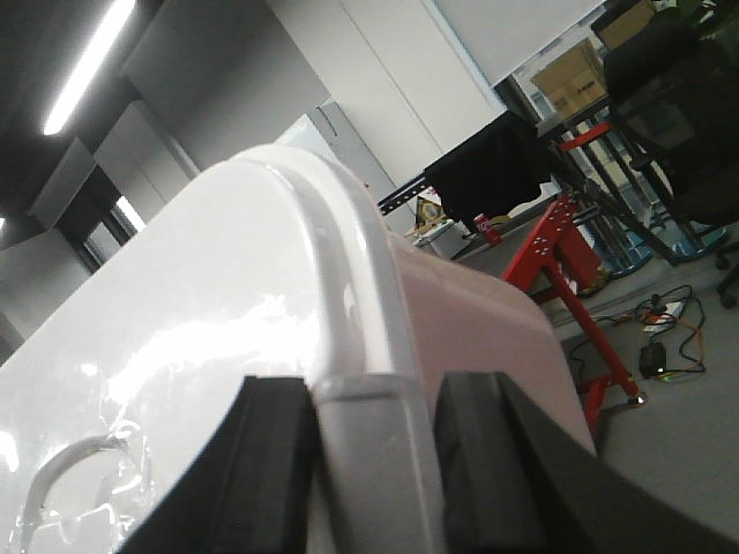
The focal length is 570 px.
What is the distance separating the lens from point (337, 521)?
0.307ft

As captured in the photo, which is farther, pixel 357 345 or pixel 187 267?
pixel 187 267

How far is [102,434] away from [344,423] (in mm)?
114

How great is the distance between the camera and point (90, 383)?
7.34 inches

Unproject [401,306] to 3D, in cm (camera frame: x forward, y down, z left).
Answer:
(12.6, 1.1, -0.7)

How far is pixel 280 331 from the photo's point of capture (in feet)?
0.44

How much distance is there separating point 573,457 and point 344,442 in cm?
3.6

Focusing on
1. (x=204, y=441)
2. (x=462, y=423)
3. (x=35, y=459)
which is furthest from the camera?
(x=35, y=459)

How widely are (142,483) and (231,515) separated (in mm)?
104

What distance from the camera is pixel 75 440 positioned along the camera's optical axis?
0.18 m

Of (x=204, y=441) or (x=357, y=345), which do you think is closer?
(x=357, y=345)

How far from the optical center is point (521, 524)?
0.241ft

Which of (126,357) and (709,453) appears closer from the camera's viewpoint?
(126,357)

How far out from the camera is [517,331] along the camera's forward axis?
20.6 centimetres

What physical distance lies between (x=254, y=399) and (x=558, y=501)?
0.05 metres

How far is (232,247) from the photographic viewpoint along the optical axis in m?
0.16

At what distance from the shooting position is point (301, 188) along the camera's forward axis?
152mm

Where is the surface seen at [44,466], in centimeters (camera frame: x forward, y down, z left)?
(19.4, 7.0, 10.9)

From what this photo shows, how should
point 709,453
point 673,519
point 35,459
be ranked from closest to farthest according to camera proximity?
point 673,519 → point 35,459 → point 709,453

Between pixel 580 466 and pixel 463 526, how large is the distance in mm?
18

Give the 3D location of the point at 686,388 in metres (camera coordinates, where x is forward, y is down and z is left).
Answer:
(1.727, 0.391, -0.947)

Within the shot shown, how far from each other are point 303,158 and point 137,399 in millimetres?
86

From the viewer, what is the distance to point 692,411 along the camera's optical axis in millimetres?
1608
